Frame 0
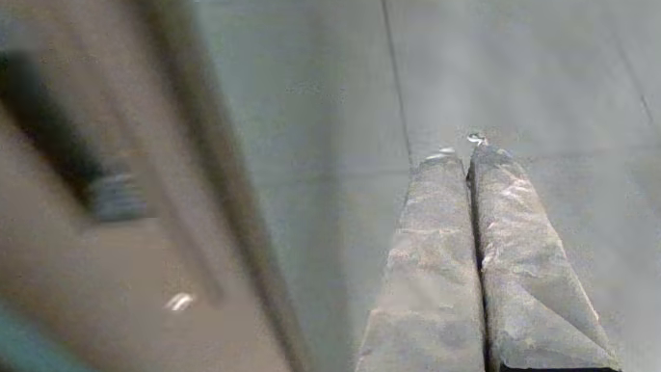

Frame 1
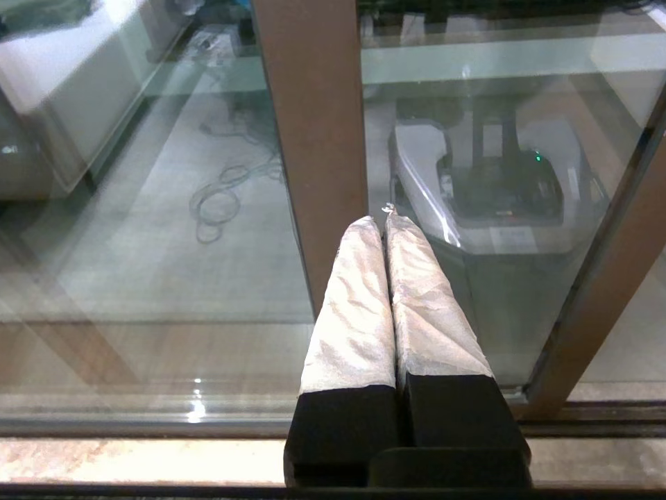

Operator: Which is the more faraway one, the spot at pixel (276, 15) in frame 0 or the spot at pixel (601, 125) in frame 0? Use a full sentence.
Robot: When the spot at pixel (276, 15) in frame 0 and the spot at pixel (601, 125) in frame 0 are compared by camera distance, the farther is the spot at pixel (276, 15) in frame 0.
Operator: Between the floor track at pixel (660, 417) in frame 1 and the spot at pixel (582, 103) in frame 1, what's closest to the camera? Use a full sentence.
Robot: Out of the floor track at pixel (660, 417) in frame 1 and the spot at pixel (582, 103) in frame 1, closest to the camera is the spot at pixel (582, 103) in frame 1.
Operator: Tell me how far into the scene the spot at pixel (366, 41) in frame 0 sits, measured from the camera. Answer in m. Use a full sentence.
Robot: Looking through the camera, the spot at pixel (366, 41) in frame 0 is about 1.55 metres away.
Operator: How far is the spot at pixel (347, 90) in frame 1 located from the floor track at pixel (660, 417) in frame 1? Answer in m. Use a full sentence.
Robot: The floor track at pixel (660, 417) in frame 1 lies at a distance from the spot at pixel (347, 90) in frame 1 of about 1.06 metres.
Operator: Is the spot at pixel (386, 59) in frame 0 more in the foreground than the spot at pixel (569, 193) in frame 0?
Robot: No
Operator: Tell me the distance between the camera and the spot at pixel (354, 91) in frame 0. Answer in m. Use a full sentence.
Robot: Relative to the camera, the spot at pixel (354, 91) in frame 0 sits at a depth of 1.48 metres.
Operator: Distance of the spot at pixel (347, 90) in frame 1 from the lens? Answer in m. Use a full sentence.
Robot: The range from the camera to the spot at pixel (347, 90) in frame 1 is 0.41 metres.
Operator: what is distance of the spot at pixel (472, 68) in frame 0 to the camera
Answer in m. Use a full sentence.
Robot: The z-distance from the camera to the spot at pixel (472, 68) in frame 0 is 1.49 metres.
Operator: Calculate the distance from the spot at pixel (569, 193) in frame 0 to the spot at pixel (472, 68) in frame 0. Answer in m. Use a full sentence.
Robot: The spot at pixel (472, 68) in frame 0 lies at a distance from the spot at pixel (569, 193) in frame 0 of about 0.39 metres.
